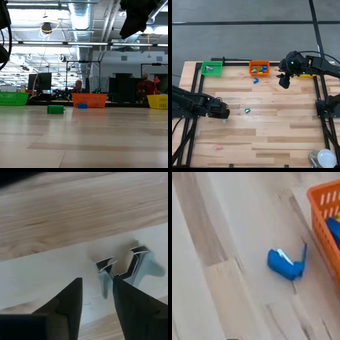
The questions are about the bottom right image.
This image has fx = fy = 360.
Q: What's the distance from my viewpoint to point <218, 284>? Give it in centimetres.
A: 38.7
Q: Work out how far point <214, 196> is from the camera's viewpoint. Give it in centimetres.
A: 43.9
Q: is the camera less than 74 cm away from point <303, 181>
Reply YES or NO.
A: YES.
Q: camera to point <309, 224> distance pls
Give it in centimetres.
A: 42.5
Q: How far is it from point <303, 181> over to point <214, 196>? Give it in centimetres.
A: 11.0
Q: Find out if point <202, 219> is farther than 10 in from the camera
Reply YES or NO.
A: YES.
